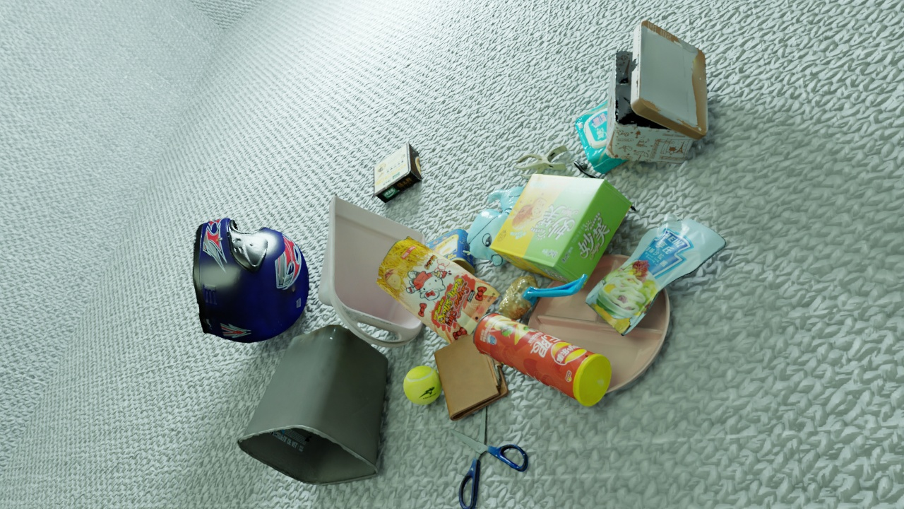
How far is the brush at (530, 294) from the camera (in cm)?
98.2
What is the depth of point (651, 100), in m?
0.942
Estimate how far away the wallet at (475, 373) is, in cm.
106.4
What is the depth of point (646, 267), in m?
0.895
